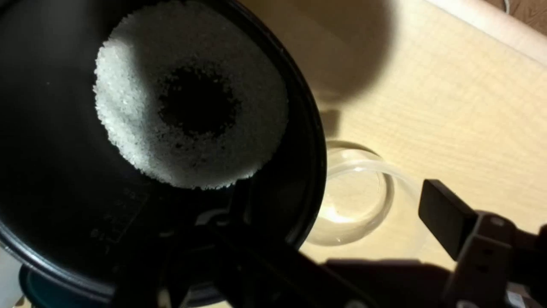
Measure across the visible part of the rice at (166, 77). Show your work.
True size ≈ 19.7 cm
Opposite edges: (116, 27), (258, 169)
Size in the image = √((258 - 116)² + (169 - 27)²) = 201 px
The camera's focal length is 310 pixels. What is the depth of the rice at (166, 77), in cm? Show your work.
Distance = focal length × true size / size in the image = 310 × 19.7 / 201 = 30.4 cm
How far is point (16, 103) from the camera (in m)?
0.22
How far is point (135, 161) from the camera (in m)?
0.35
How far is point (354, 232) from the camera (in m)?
0.40
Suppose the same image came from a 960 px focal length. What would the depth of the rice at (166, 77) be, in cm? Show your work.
Distance = focal length × true size / size in the image = 960 × 19.7 / 201 = 94.1 cm
